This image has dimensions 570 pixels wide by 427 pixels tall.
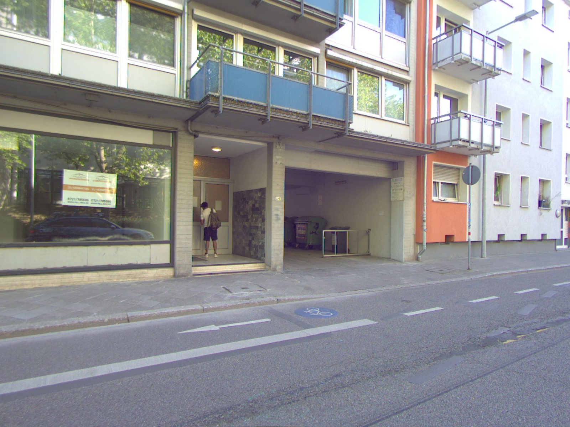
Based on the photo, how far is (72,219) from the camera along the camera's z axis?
61.8 feet

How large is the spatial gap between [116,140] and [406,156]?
9301 mm

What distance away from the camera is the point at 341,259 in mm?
11471

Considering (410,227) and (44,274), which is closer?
(44,274)

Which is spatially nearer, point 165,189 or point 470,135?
point 165,189

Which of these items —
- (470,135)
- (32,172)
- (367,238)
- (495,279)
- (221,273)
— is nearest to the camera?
(221,273)

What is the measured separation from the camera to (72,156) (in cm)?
1196

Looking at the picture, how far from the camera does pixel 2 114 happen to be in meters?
6.38

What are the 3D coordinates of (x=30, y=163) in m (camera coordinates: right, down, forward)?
(-10.34, -1.95, 13.84)

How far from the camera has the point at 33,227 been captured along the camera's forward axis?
17839 millimetres

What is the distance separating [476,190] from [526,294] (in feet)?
25.4

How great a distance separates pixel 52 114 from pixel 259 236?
5540 mm

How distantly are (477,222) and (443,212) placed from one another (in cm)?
227

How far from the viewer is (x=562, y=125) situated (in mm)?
18721

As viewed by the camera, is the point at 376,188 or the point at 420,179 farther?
the point at 376,188

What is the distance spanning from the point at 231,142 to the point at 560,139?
59.2 ft

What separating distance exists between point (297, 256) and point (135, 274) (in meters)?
5.63

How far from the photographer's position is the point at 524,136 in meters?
16.6

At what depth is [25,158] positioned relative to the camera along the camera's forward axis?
12.5 metres

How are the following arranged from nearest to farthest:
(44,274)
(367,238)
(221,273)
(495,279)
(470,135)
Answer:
(44,274) → (221,273) → (495,279) → (470,135) → (367,238)

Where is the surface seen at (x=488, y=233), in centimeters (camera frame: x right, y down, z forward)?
(845, 80, 1495)

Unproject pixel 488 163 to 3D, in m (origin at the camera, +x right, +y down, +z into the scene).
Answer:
(8.38, -1.97, 14.87)

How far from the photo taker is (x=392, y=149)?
1180 centimetres
